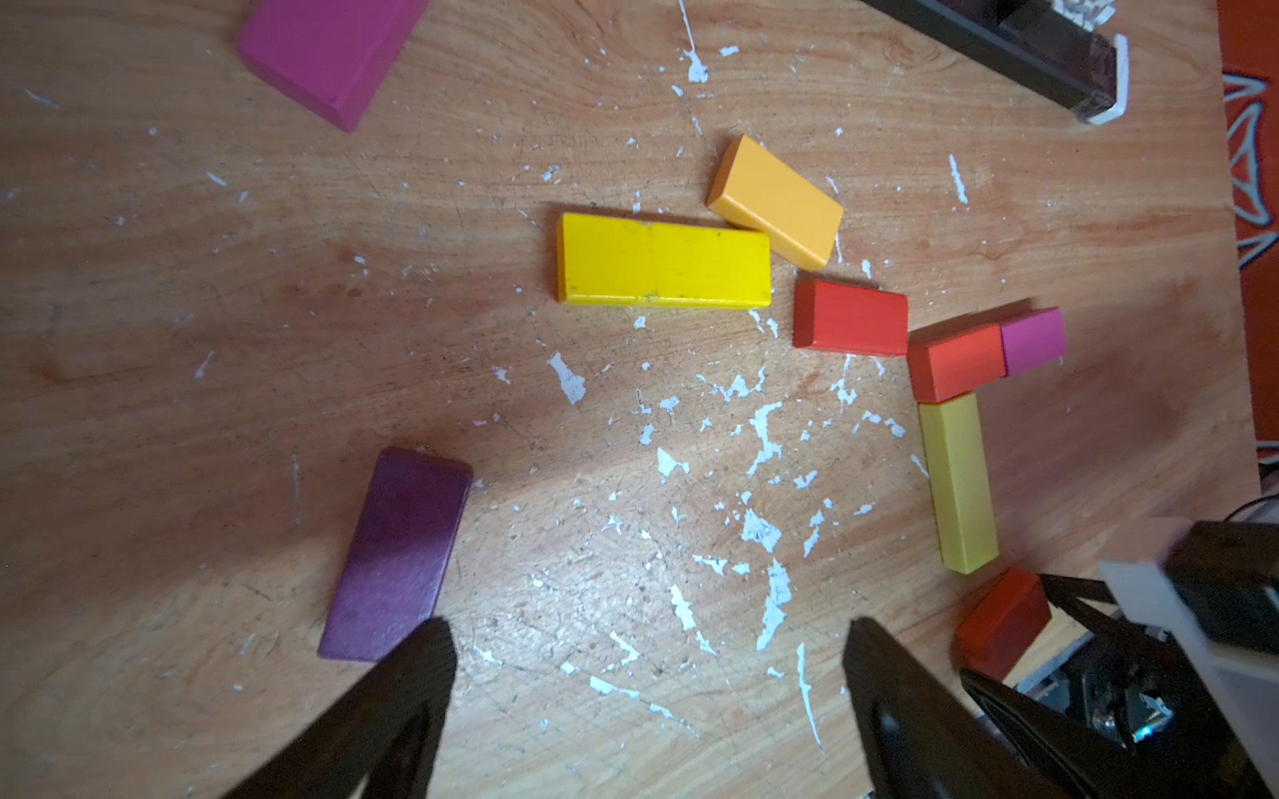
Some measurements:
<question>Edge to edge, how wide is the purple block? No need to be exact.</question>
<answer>Just about 3 centimeters.</answer>
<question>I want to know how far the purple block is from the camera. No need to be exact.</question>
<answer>Looks like 14 centimeters.</answer>
